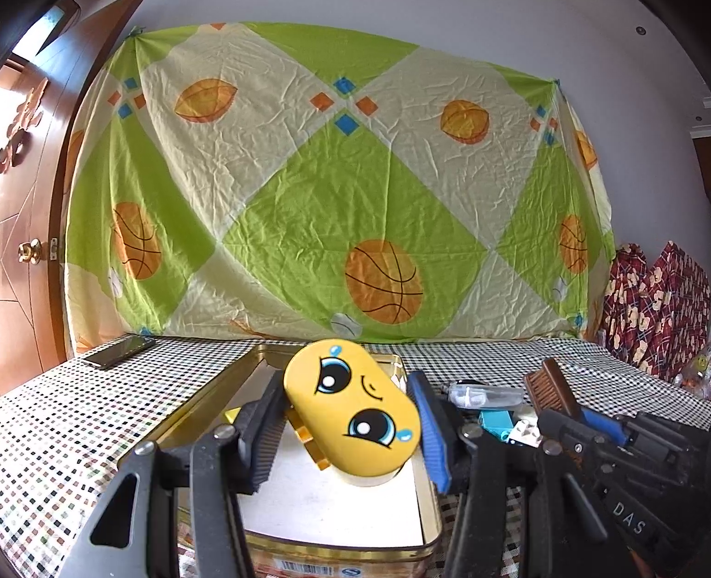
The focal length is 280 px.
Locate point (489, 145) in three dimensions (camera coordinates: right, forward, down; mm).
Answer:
(305, 530, -331)

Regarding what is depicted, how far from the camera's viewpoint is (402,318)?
538 millimetres

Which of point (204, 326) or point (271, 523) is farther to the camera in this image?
point (204, 326)

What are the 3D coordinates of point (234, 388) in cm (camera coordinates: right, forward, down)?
(-14.0, 28.9, 11.4)

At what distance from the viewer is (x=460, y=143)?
0.52 metres

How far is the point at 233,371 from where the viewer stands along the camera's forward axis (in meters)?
0.29

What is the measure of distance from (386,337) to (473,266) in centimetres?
23.2

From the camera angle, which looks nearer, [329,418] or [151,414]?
[329,418]

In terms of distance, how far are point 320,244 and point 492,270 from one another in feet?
1.20

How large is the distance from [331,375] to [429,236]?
468mm

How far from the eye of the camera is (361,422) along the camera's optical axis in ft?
0.29

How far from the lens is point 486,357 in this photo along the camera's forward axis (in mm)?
493

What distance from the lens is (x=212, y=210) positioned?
463 mm

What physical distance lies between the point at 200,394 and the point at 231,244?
331 mm

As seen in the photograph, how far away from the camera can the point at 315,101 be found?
0.46 metres

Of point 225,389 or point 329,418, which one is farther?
point 225,389

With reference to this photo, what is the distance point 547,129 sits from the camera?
548 mm

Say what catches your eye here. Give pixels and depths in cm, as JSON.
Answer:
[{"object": "yellow case", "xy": [354, 412], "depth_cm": 9.3}]
